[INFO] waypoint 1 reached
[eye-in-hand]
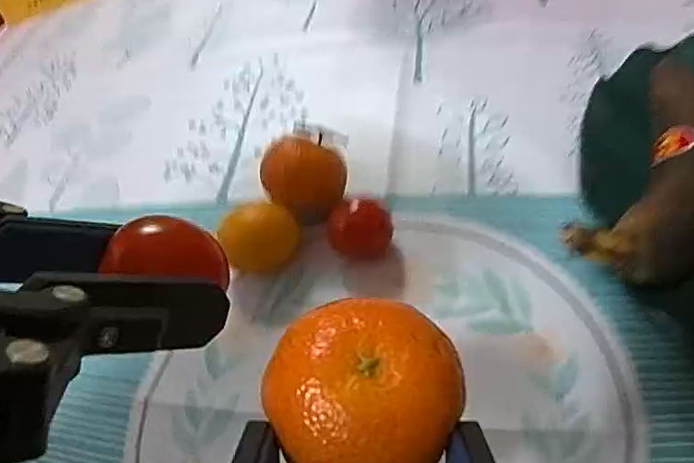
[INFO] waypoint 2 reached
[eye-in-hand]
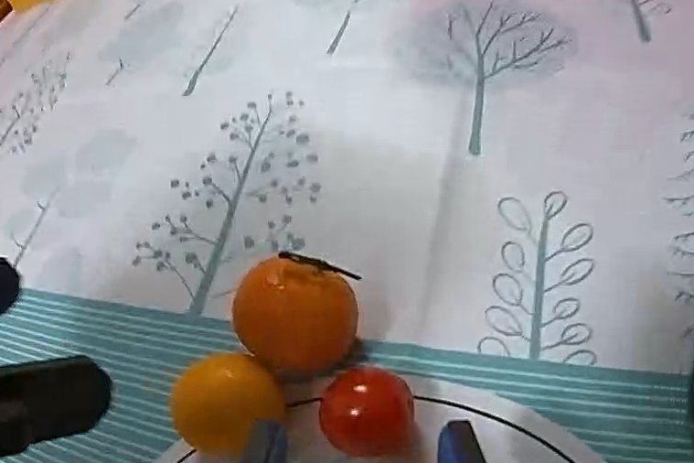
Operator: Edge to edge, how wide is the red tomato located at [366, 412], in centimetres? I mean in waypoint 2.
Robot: 2.8 centimeters
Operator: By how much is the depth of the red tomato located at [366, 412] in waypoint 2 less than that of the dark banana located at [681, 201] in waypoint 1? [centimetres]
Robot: 2.5 centimeters
